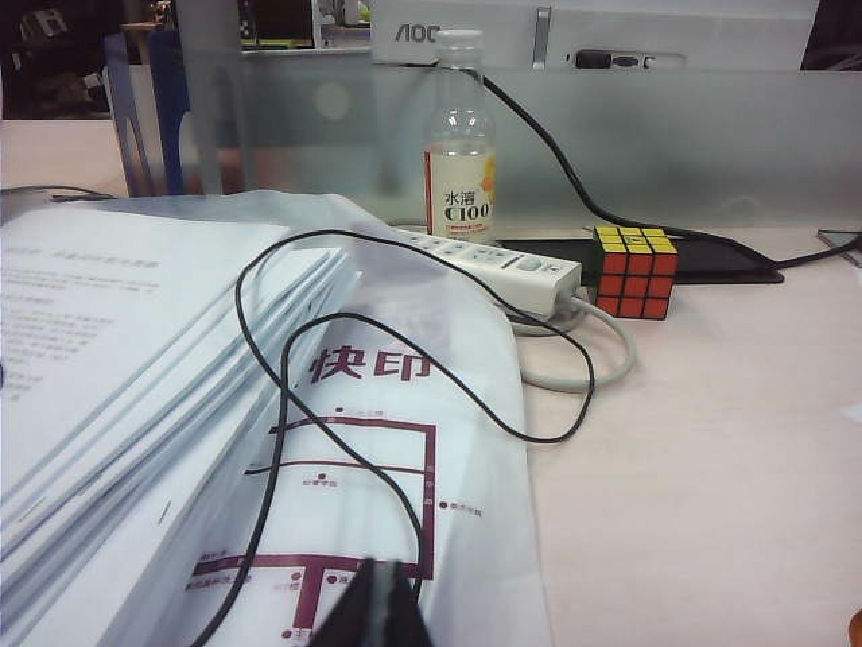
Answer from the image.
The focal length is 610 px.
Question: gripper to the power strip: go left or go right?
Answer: right

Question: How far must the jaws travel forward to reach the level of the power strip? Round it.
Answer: 0.35 m

